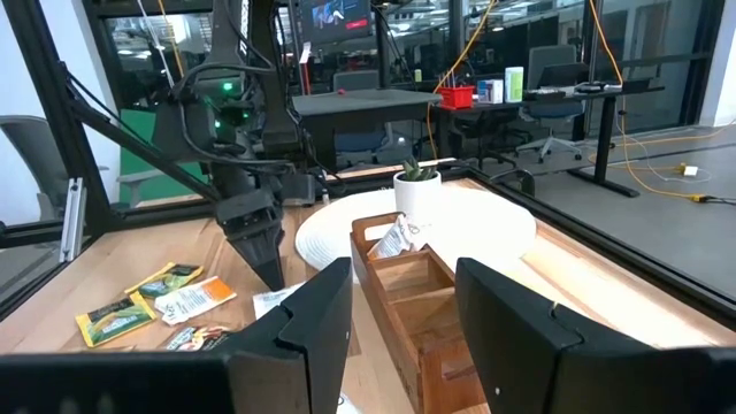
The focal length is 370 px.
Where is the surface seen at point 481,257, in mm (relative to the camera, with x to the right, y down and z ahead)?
(138, 63, 483)

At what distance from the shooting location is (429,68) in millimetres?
3607

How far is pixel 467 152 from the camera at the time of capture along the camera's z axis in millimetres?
3374

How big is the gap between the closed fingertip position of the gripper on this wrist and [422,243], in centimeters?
33.0

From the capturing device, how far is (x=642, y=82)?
248.4 centimetres

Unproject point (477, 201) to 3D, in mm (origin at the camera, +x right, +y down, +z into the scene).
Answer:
(181, -12, 656)

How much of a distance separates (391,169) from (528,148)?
3.333m

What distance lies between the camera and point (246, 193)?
1.368 ft

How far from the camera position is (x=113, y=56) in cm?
316.1

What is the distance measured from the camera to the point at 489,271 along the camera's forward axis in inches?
3.61

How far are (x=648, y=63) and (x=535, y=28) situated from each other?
1.719m

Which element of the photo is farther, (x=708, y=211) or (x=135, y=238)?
(x=708, y=211)

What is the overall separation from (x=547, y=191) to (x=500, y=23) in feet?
5.608

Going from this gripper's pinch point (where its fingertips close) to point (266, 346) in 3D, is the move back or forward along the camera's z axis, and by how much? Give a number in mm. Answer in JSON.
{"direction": "back", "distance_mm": 51}

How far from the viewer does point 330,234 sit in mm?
590

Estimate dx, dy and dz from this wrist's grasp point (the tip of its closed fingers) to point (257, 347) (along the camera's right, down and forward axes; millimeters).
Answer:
(-29, 3, -52)

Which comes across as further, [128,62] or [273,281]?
[128,62]

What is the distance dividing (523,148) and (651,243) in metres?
1.888

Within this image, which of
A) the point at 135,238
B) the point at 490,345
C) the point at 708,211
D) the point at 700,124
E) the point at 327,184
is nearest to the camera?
the point at 490,345

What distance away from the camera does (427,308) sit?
1.128 feet

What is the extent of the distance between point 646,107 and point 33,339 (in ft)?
18.231

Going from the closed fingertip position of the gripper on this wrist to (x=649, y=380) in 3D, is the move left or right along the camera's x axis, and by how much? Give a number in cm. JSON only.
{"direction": "right", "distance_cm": 2.0}

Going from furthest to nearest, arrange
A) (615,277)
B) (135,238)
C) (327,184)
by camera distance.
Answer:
(327,184), (135,238), (615,277)

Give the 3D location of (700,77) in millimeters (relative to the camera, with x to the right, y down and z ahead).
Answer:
(3803, -1526, 4300)

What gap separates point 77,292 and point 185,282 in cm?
14.7

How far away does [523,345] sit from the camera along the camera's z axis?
6.8 cm

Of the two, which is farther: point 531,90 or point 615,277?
point 531,90
